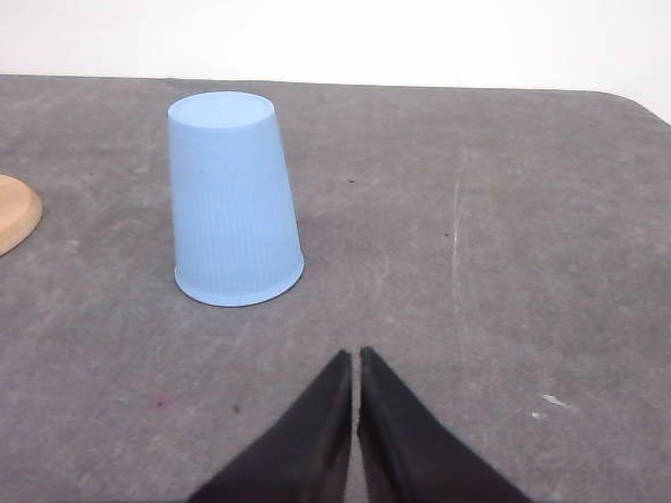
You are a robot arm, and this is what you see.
How far is the surface at (137, 404) from me, looking through this camera? Reply in plain English. Approximately 9.9 inches.
Which one is less deep in the scene, the surface at (342, 26) or the surface at (464, 153)? Reply in plain English. The surface at (464, 153) is the nearer one.
how far away is the surface at (263, 358) from the surface at (464, 153)
Reply in plain English. It's about 12.8 inches.
I need to know which of the surface at (356, 112) and the surface at (300, 373) is farther from the camera. Reply in plain English. I think the surface at (356, 112).
So how far away from us is the surface at (218, 116) in this picture? Reply in plain English. 10.7 inches or so.
